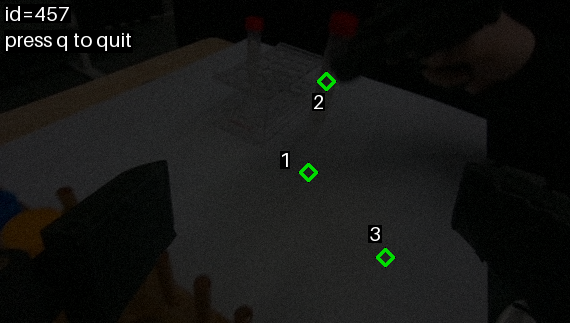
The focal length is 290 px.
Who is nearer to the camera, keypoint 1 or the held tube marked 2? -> the held tube marked 2
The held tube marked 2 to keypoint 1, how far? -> 12.3 centimeters
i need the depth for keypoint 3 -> 27.3 centimeters
